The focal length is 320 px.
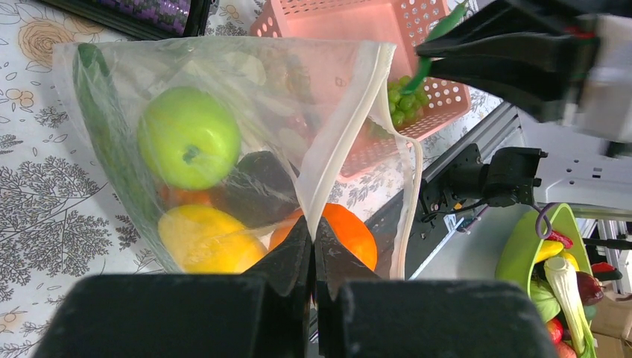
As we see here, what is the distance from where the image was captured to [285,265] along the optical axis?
8.8 cm

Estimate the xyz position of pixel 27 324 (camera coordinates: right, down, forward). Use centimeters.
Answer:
(-24.1, 11.8, 26.4)

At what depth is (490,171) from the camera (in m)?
0.504

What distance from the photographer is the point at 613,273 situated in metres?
0.880

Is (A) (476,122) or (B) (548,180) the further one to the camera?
(A) (476,122)

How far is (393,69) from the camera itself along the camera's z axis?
51.3cm

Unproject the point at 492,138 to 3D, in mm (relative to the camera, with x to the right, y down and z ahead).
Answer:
(380, -96, 692)

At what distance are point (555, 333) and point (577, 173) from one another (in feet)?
1.434

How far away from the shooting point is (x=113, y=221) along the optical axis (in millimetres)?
299

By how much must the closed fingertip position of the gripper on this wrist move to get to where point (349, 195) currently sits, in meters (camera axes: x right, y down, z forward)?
(0.048, -0.001, 0.313)

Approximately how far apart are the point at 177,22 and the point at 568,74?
1.042ft

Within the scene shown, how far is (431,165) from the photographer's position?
22.62 inches

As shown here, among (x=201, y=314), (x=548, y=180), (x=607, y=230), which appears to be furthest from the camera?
(x=607, y=230)

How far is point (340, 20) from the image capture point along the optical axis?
17.96 inches

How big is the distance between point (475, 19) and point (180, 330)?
0.319 m

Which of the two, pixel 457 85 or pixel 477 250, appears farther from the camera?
pixel 477 250

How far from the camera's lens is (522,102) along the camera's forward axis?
24.6 centimetres

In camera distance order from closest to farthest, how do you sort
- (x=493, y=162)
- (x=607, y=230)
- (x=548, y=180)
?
(x=548, y=180), (x=493, y=162), (x=607, y=230)

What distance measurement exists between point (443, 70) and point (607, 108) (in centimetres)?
12.4

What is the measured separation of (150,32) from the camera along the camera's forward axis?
0.290 meters

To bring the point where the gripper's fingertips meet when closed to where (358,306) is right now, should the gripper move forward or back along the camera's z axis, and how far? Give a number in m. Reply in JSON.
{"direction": "back", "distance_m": 0.116}

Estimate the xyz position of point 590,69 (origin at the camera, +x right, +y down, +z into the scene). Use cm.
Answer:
(17.5, -7.2, 20.3)

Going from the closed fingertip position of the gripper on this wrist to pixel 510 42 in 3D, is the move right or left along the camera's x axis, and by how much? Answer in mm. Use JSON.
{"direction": "right", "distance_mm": 142}

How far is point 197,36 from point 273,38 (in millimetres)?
75

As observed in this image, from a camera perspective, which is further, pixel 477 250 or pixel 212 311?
pixel 477 250

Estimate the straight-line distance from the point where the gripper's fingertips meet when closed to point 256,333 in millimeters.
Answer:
116

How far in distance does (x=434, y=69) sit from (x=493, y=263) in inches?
21.89
